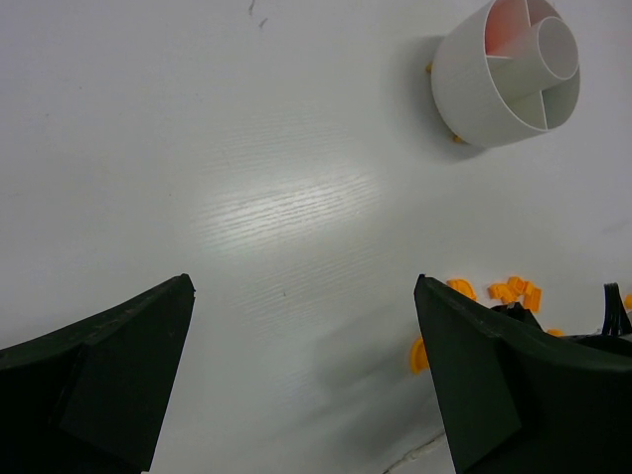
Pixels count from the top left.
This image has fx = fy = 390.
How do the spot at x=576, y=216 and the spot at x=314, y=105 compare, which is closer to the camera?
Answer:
spot at x=314, y=105
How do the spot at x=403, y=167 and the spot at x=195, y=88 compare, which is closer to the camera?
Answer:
spot at x=195, y=88
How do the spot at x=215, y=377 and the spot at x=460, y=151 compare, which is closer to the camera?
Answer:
spot at x=215, y=377
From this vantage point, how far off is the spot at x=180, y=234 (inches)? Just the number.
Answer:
12.9
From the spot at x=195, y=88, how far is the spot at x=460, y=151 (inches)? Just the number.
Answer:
12.1
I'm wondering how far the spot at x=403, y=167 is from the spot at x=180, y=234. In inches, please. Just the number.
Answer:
9.7
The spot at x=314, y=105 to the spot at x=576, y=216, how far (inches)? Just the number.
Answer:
16.7
